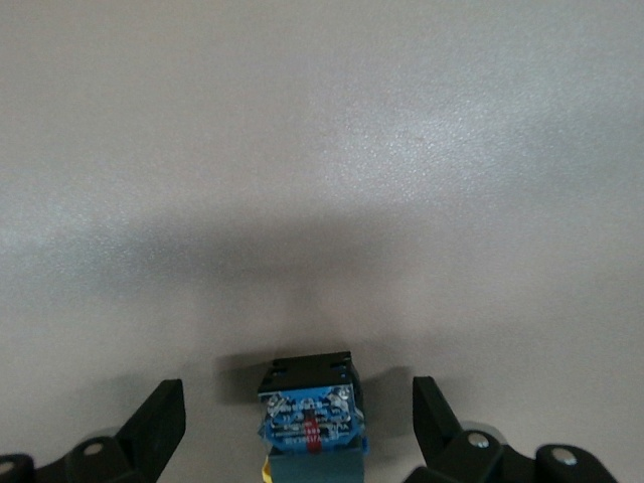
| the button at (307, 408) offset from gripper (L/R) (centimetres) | right: 0.5 |
